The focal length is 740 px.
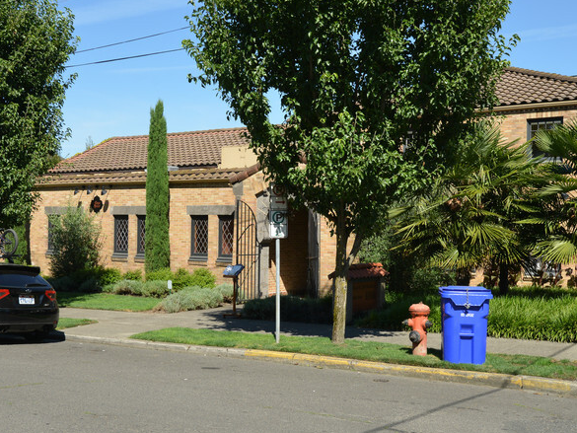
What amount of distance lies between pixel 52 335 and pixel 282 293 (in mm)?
7562

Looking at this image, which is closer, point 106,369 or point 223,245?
point 106,369

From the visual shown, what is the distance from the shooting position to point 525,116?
22.0 meters

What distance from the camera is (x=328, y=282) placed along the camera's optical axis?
1995cm

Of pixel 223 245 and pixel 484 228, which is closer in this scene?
pixel 484 228

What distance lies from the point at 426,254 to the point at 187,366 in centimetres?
648

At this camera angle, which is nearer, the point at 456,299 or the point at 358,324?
the point at 456,299

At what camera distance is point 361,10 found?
1100cm

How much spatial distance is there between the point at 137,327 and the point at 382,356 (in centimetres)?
612

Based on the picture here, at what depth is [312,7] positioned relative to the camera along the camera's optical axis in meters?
10.9

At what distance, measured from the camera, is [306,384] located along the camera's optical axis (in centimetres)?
959

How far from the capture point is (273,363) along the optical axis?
1152cm

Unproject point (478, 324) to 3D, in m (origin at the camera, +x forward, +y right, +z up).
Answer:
(10.68, 2.76, -1.57)

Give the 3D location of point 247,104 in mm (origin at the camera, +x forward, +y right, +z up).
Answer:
(11530, -650, 1763)

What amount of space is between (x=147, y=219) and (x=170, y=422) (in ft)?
54.4

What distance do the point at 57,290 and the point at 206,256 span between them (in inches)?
197

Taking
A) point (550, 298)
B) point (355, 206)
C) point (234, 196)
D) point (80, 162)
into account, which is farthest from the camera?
point (80, 162)

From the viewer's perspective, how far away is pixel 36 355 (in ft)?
38.5

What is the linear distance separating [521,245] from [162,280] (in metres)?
11.3

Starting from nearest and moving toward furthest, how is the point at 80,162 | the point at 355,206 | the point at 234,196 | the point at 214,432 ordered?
the point at 214,432 < the point at 355,206 < the point at 234,196 < the point at 80,162

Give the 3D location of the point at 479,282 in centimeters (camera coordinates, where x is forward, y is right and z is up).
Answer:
(2145, 557, -192)

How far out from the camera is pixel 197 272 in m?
22.5

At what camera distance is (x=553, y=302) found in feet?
46.8
